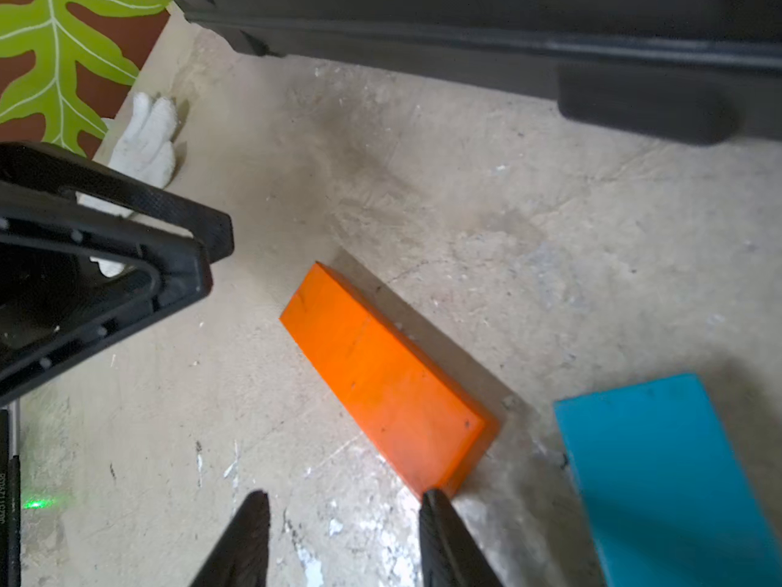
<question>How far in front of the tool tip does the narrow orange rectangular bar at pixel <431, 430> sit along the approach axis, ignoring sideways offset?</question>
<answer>2.5 centimetres.</answer>
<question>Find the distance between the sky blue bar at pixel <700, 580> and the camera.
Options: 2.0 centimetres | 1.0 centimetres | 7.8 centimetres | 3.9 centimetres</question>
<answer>7.8 centimetres</answer>
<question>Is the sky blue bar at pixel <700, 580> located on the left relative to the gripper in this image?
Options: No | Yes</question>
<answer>No</answer>
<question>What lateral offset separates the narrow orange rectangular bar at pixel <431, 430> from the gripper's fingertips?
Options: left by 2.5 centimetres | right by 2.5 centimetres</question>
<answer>right by 2.5 centimetres</answer>
